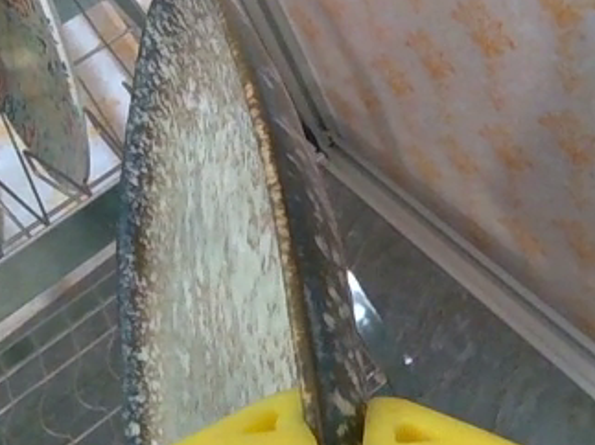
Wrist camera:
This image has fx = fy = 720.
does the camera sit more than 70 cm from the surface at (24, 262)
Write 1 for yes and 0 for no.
0
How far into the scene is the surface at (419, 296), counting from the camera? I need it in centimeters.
68.6 cm or so.
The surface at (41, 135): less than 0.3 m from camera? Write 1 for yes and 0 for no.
0
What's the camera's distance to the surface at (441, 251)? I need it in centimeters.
Approximately 72.5 cm.
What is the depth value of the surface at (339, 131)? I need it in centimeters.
89.4 cm.
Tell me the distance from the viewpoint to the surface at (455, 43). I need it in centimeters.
Roughly 50.1 cm.
